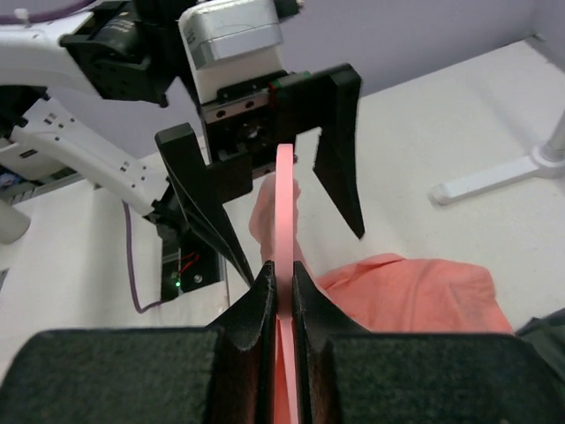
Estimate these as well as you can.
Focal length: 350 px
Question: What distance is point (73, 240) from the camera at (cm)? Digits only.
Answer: 74.8

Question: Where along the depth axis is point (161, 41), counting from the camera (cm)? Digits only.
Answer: 25.8

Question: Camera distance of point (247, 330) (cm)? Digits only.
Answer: 7.7

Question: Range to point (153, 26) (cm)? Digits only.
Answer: 24.9

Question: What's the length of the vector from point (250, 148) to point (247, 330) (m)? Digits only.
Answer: 0.203

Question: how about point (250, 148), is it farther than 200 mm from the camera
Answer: Yes.

